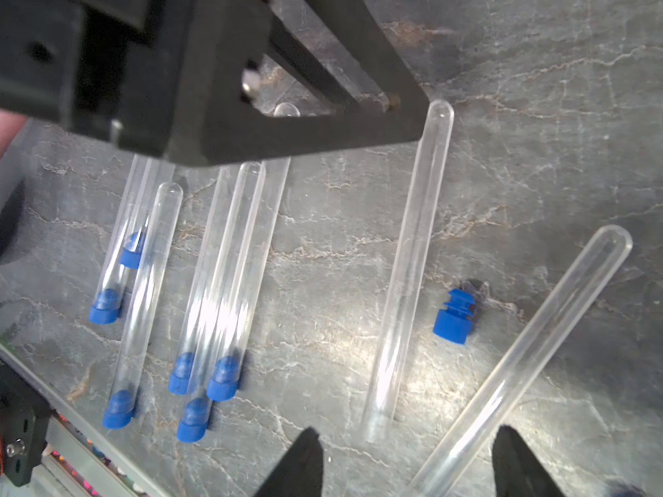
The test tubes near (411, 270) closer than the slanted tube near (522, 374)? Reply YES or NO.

NO.

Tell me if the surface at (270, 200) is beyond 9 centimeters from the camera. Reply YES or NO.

YES.

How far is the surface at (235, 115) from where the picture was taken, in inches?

3.3 inches.

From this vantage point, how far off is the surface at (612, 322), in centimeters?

12.3 centimeters.

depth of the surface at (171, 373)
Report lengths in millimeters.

243 millimeters.

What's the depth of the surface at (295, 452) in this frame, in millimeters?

87 millimeters.

